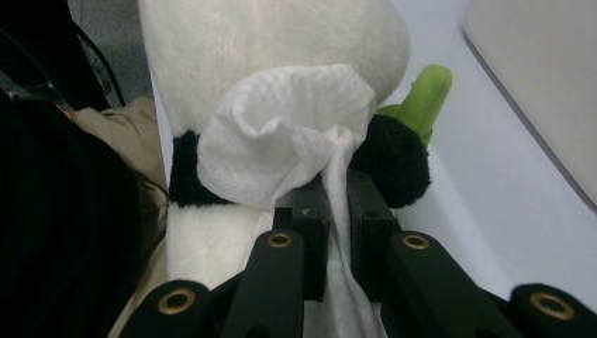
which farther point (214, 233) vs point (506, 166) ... Point (506, 166)
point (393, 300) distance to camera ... 0.068 m
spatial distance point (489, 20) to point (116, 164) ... 0.416 m
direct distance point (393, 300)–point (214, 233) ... 0.061 m
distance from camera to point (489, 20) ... 0.271 m
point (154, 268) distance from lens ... 0.345 m
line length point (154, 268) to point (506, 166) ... 0.365 m
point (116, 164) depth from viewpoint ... 0.360 m
